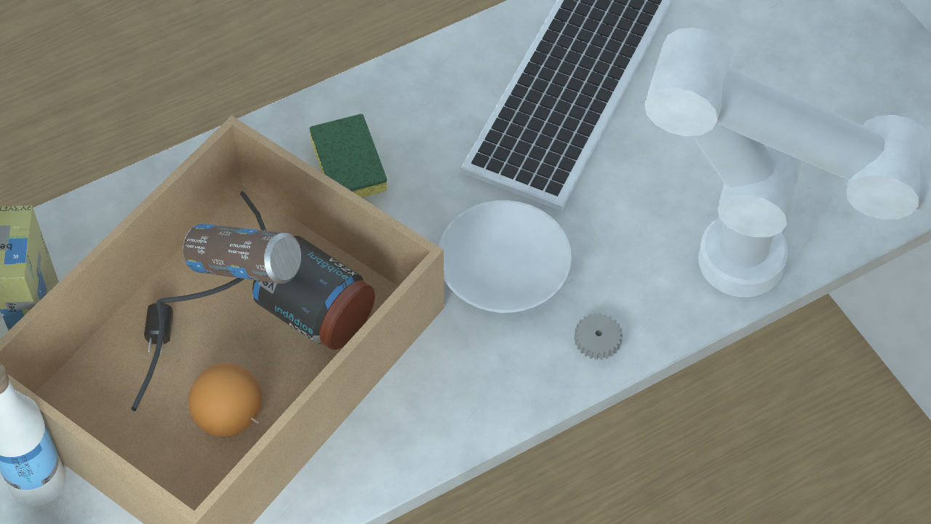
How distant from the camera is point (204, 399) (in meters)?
1.862

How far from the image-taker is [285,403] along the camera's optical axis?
1.940 metres

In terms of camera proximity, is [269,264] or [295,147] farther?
[295,147]

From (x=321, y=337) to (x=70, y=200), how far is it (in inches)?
15.36

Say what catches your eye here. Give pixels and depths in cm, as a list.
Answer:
- keyboard (563,97): 215.3 cm
- gear (598,336): 197.5 cm

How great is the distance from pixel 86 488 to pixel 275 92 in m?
1.233

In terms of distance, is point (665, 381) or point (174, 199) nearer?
point (174, 199)

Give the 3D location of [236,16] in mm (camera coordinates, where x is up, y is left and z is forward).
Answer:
(426, 397, 3089)

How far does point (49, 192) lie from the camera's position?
113.58 inches

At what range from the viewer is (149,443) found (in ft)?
6.274

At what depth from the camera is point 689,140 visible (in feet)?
7.020

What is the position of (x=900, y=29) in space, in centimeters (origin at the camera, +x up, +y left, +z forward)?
(29.2, -54.5, 223.5)

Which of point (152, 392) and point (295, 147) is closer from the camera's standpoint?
point (152, 392)

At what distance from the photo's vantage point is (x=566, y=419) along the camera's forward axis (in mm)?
1938

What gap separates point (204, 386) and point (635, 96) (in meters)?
0.661

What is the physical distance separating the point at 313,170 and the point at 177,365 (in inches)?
10.32

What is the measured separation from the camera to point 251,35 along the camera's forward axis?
3.066 m

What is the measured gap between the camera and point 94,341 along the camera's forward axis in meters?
1.980
